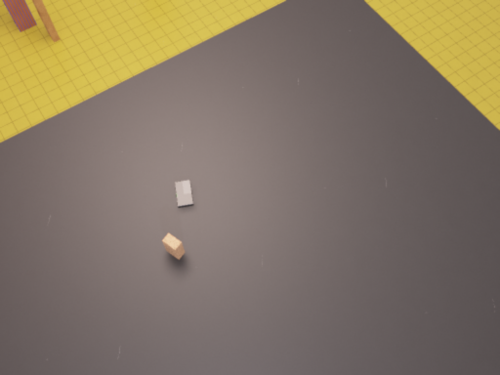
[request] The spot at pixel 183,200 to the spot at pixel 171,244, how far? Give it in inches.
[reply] 4.8 inches
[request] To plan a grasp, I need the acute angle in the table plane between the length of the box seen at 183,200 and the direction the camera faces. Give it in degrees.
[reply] 10°
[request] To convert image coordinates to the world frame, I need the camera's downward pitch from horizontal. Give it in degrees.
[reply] 63°
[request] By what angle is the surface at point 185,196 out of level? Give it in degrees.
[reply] 0°
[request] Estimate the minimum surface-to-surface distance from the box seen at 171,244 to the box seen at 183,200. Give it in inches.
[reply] 3.0 inches
